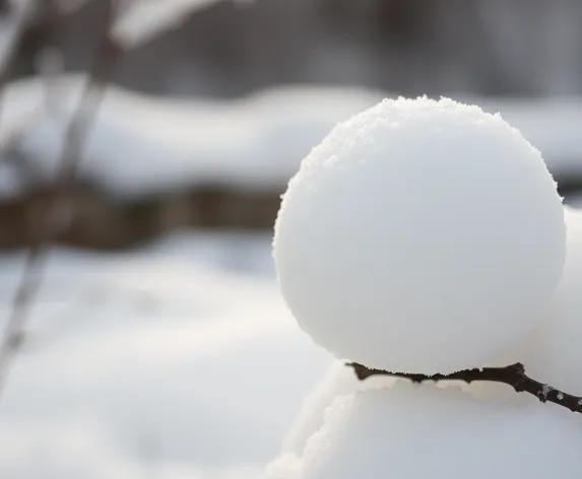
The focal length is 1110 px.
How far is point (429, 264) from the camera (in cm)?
51.5
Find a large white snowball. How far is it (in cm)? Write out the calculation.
Location: (419, 237)
Edge pixels: (279, 276), (560, 199)
Apparent size = √((560 - 279)² + (276 - 199)²) = 291 px
Real size ≈ 13.8 cm
Distance from the camera = focal length · real size / apparent size = 1110 · 13.8 / 291 = 52.6 cm
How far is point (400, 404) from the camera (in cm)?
56.2
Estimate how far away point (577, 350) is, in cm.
55.7
